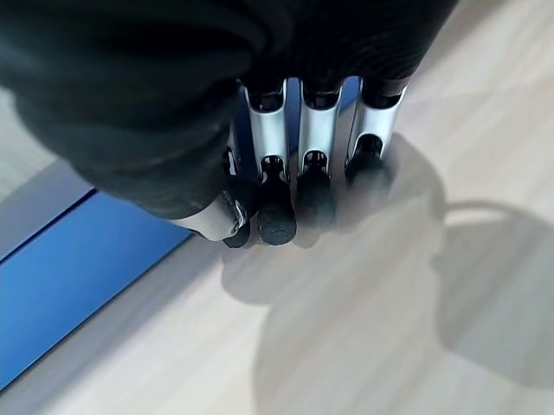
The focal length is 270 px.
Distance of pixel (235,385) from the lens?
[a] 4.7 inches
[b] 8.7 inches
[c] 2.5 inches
[a]
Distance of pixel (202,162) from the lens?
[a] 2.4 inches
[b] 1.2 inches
[a]
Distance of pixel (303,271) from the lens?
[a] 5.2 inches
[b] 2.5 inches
[a]
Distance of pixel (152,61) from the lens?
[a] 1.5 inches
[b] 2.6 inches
[a]
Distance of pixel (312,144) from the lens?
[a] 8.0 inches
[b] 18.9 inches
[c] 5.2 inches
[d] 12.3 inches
[c]
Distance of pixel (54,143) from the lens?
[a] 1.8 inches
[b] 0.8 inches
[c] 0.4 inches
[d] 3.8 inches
[a]
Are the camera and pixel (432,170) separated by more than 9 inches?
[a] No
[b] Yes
[a]
